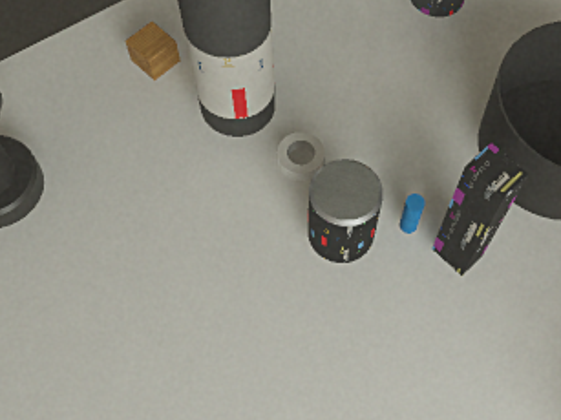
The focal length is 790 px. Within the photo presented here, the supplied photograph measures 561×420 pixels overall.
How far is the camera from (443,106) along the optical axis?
3.119ft

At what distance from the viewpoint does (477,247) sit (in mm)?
784

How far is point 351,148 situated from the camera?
0.928m

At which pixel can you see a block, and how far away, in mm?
(152,50), 941 mm

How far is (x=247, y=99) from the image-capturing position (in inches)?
34.27

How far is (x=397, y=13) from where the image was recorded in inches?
39.78

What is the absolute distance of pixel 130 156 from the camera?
0.929 m
